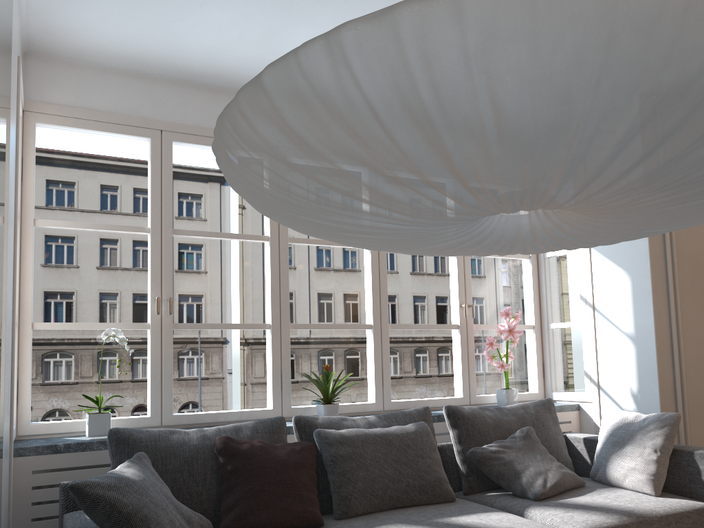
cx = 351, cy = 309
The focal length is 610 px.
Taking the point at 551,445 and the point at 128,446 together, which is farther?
the point at 551,445

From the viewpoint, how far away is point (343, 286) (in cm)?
5411

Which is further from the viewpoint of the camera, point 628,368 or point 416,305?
point 416,305

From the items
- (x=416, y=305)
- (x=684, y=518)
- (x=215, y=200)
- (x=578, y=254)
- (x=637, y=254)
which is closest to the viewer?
(x=684, y=518)

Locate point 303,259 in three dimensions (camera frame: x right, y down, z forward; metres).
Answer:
(-4.35, -4.51, 54.61)

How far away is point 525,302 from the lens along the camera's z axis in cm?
3173

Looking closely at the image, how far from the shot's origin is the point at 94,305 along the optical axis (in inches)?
2186

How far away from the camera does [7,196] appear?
213 centimetres

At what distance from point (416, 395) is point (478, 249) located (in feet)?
168

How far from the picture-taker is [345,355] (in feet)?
175

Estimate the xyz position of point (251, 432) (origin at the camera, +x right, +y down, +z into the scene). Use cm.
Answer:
(-48, 58, 288)

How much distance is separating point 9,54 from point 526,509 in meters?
2.84

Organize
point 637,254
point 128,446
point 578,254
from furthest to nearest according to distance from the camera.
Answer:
point 578,254, point 637,254, point 128,446

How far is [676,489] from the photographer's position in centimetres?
316

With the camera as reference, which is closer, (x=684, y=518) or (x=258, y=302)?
(x=684, y=518)

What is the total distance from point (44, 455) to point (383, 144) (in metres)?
2.43

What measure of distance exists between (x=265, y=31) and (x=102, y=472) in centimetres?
227

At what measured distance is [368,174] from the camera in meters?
1.12

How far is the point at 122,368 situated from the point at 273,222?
55749mm

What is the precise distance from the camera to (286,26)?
298 centimetres

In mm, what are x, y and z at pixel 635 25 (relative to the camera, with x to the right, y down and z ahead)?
(369, -370, 791)

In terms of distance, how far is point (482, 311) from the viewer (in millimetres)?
52330

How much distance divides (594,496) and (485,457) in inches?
22.0
